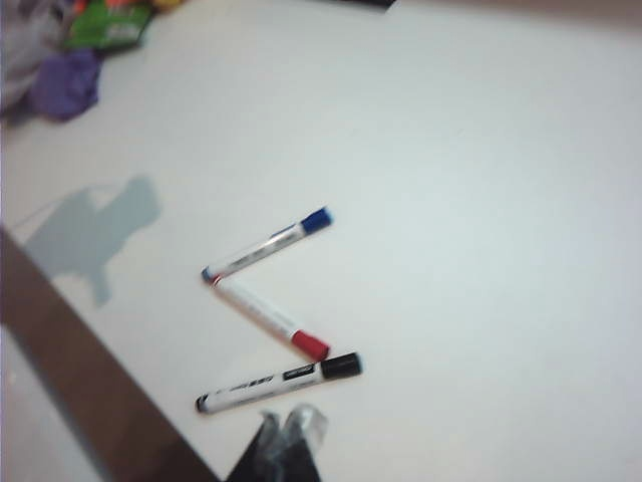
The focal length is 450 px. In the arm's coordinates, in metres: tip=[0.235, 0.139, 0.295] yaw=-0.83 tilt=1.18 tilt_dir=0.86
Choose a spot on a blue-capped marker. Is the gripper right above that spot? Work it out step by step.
Blue-capped marker: pixel (319, 218)
Spot straight below the gripper: below the image
Error right in the image ≈ -0.077 m
Error up in the image ≈ 0.256 m
Image right, in the arm's axes = (cos(yaw), sin(yaw)) = (cos(-0.83), sin(-0.83)) = (0.675, -0.738)
Image up, in the arm's axes = (-sin(yaw), cos(yaw)) = (0.738, 0.675)
Move = error right × image right + error up × image up = -0.077 × (0.675, -0.738) + 0.256 × (0.738, 0.675) = (0.137, 0.230) m
Target = tip + move = (0.235, 0.139) + (0.137, 0.230) = (0.372, 0.369) m
Distance to move = √(0.137² + 0.230²) = 0.268 m
Lined up (within 0.02 m)? 0.268 ≥ 0.02, so no
